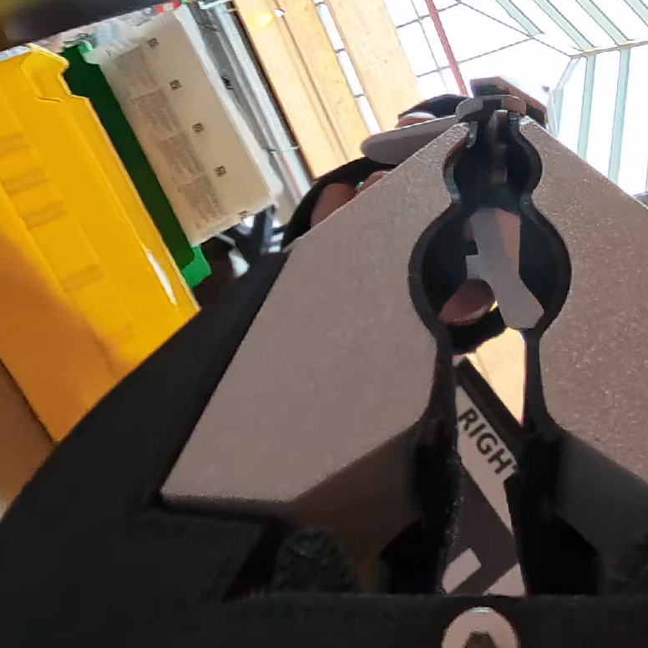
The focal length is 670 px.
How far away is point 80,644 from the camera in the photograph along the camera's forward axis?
0.222 feet

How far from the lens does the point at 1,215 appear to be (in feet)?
1.54

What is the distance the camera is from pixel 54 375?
0.51 m

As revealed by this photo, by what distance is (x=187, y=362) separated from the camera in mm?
88

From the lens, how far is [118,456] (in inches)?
3.17

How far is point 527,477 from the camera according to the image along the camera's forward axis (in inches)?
3.05

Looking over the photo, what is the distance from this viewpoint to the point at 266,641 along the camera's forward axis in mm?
60

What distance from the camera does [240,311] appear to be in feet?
0.30

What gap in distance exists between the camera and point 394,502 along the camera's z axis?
0.252 ft
